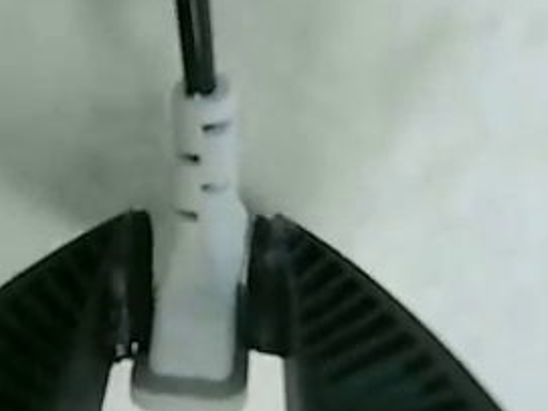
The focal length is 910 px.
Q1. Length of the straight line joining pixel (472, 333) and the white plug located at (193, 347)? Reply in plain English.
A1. Taking depth into account, pixel (472, 333) and the white plug located at (193, 347) are 0.042 m apart.

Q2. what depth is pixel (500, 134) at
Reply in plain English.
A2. Along the camera's viewing axis, pixel (500, 134) is 0.120 m out.

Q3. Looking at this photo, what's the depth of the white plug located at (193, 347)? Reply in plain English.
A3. From the lens, the white plug located at (193, 347) is about 0.118 m away.

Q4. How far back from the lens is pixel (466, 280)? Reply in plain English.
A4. In this image, the depth of pixel (466, 280) is roughly 0.131 m.

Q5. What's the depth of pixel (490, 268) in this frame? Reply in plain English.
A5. From the viewpoint of this photo, pixel (490, 268) is 0.130 m away.

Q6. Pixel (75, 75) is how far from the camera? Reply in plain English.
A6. Along the camera's viewing axis, pixel (75, 75) is 0.112 m out.

